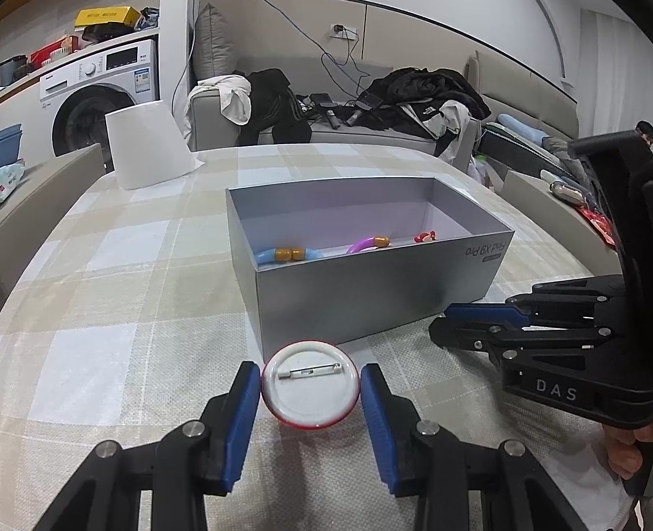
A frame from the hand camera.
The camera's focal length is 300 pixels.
Prompt: How far from the camera would you say the white paper roll @ <147, 145> is in millimeters?
Response: 334 mm.

Prompt: How far from the camera would you say pixel <537, 245> is in millimeters?
Response: 325 mm.

Prompt: How far from the camera would you say the grey box @ <381, 299> is in millimeters?
Response: 161 mm.

Prompt: How far from the camera would you say the checked beige cloth @ <113, 308> is in millimeters?
Response: 173 mm.

Prompt: How far from the camera would you say pixel <244, 312> is in millimeters?
Response: 185 mm.

